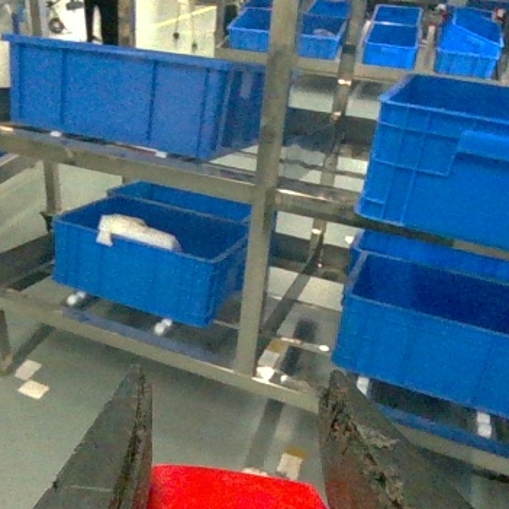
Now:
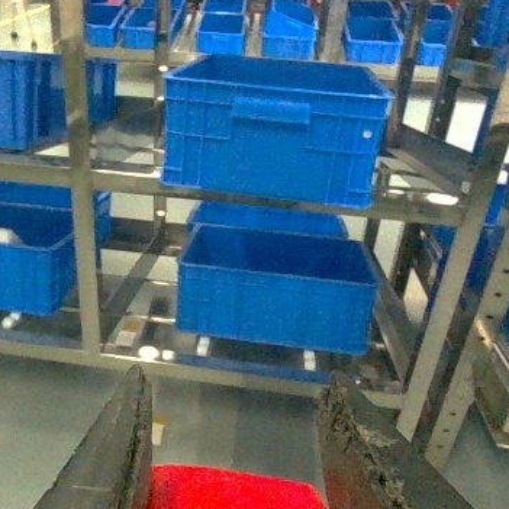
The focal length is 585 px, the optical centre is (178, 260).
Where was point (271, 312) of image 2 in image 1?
[445, 363]
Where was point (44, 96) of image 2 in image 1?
[231, 106]
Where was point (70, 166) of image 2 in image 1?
[255, 182]
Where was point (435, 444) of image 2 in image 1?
out of view
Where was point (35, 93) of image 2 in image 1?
[224, 103]
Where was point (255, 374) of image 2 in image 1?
[419, 430]
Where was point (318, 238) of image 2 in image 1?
[503, 285]
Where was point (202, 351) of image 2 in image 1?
[360, 393]
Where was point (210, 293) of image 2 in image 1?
[378, 332]
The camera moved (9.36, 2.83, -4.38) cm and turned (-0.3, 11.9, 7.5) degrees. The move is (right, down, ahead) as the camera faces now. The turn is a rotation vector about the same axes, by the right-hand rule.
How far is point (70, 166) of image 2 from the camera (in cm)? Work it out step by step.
Same point in image 1: (255, 182)
Lens distortion: small
With the camera's turn undone = (255, 182) rotated by (0.3, -11.9, -7.5) degrees = (122, 178)
Disparity in x = 122 - 70 = 52 px
Pixels from centre = 122 - 178 = -56 px
Depth = (focal length · move right - pixels from centre · move ahead) / disparity = (585 · 9.36 - (-56) · (-4.38)) / 52 = (5475.6 - 245.28) / 52 = 5230.32 / 52 = 100.6 cm
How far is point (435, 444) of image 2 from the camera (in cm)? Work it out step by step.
Same point in image 1: out of view, so can't triangulate
Estimated depth ≈ 123.5 cm
